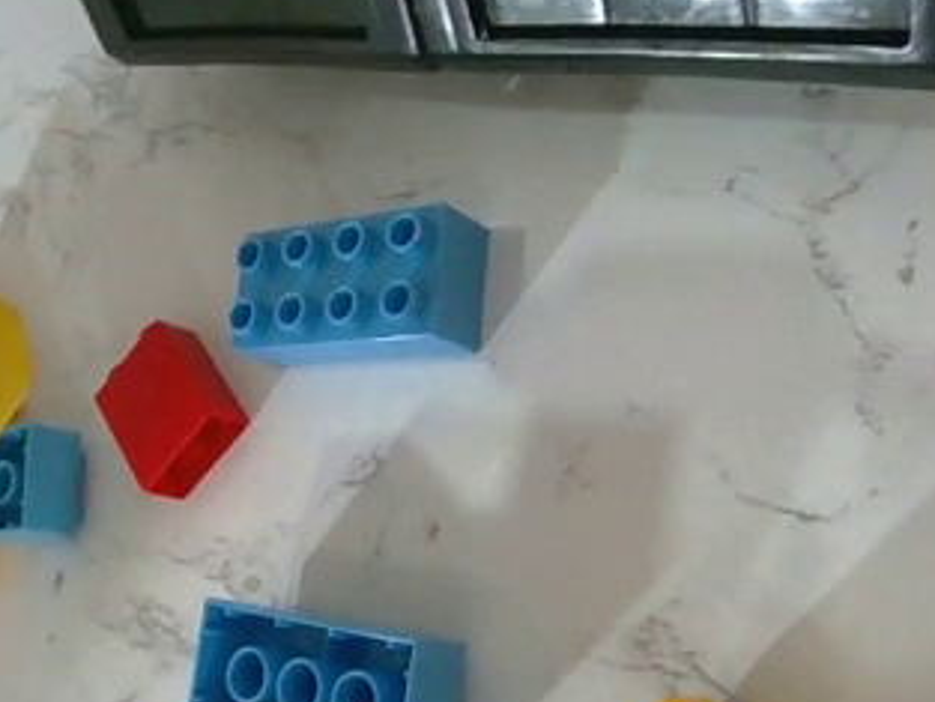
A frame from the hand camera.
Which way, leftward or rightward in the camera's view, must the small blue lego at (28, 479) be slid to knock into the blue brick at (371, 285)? Rightward
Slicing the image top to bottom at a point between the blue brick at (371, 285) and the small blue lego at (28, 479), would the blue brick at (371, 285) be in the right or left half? Right
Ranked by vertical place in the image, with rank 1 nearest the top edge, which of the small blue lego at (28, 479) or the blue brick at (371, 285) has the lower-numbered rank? The blue brick
